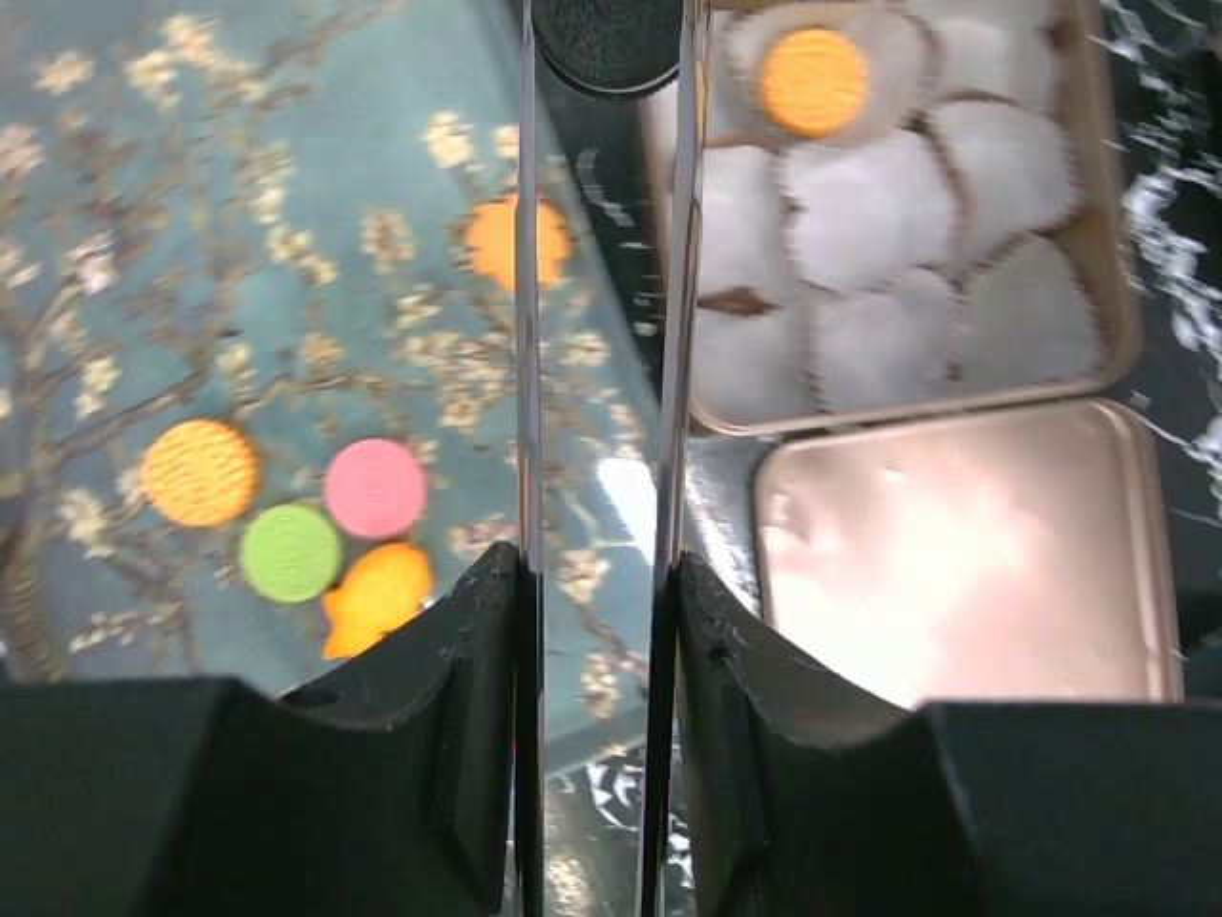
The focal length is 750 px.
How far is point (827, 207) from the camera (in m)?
0.33
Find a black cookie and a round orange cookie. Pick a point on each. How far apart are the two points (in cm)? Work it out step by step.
Black cookie: at (608, 35), depth ~ 14.1 cm
Round orange cookie: at (201, 470), depth ~ 32.6 cm
Offset in the image plane ~ 20.0 cm
Depth offset = 32.6 - 14.1 = 18.5 cm
Distance = sqrt(offset in the image plane**2 + depth offset**2) = sqrt(20.0**2 + 18.5**2) = 27.2 cm
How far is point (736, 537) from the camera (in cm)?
35.1
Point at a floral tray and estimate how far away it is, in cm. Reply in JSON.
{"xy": [115, 211], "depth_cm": 33.7}
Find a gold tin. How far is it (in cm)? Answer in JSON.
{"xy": [1123, 306], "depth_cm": 30.2}
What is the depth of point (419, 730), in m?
0.04
